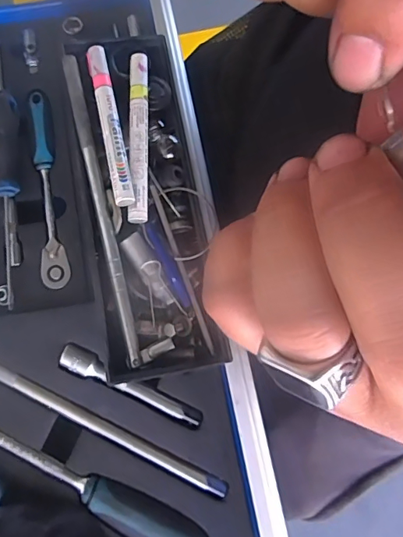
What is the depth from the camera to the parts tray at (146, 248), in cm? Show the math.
Edges: (122, 38), (173, 372)
Real size parallel to the image plane ≈ 27.8 cm
Apparent size = √((173 − 122)² + (372 − 38)²) = 338 px
Focal length ≈ 460 px
Depth = focal length × real size ÷ apparent size = 460 × 27.8 ÷ 338 = 37.8 cm
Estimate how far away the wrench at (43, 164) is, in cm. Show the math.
Edges: (43, 93), (56, 290)
Real size parallel to the image plane ≈ 18.2 cm
Apparent size = √((56 − 43)² + (290 − 93)²) = 197 px
Depth = focal length × real size ÷ apparent size = 460 × 18.2 ÷ 197 = 42.5 cm
